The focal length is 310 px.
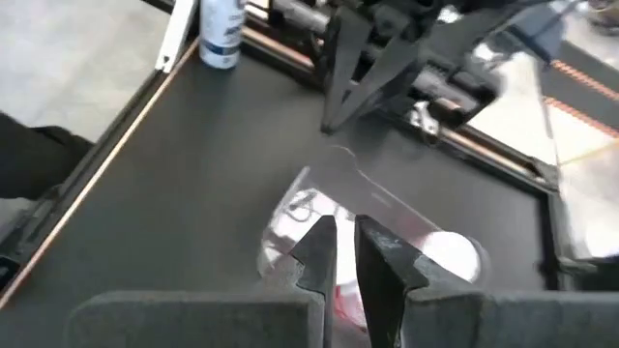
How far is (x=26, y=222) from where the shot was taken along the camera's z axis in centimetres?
32.2

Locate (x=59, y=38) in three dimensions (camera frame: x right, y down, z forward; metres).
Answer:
(-1.066, -0.579, 1.318)

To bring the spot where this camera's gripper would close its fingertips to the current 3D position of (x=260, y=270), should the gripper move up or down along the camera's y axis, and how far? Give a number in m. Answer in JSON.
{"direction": "down", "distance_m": 0.099}

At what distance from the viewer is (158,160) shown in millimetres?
407

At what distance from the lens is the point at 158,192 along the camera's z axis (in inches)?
15.34

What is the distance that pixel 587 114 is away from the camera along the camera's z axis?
2666mm

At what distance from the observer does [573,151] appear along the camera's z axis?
234.4 cm

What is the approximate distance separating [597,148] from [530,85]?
0.712 m

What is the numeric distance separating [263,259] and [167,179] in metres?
0.158

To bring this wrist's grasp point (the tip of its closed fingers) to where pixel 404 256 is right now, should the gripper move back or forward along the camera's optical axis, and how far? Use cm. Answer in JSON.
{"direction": "back", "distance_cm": 3.5}

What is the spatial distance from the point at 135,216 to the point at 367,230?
35.8cm

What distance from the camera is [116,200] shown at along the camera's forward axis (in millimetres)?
370

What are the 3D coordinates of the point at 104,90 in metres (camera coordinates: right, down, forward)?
(-0.853, -0.350, 1.287)

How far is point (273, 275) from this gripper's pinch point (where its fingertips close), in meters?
0.048

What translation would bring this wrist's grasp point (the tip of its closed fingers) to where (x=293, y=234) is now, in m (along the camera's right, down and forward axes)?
(-0.036, 0.061, 0.318)

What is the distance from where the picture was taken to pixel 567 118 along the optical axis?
99.43 inches

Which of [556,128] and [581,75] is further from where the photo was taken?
[581,75]

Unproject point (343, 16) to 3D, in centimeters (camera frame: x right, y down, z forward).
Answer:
(2.0, -10.3, 20.4)

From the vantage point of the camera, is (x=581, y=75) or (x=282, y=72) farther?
(x=581, y=75)

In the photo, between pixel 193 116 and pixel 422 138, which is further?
pixel 422 138

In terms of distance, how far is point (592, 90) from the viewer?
2894 millimetres

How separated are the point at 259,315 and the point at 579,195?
9.086ft

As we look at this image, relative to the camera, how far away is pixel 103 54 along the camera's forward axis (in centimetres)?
134.8

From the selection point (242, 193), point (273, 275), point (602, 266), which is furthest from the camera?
point (602, 266)

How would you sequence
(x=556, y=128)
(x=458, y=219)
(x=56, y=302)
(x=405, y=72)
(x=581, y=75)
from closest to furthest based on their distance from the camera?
(x=405, y=72) < (x=56, y=302) < (x=458, y=219) < (x=556, y=128) < (x=581, y=75)

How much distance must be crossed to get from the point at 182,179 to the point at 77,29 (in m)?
1.432

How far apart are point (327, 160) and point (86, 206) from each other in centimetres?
31.8
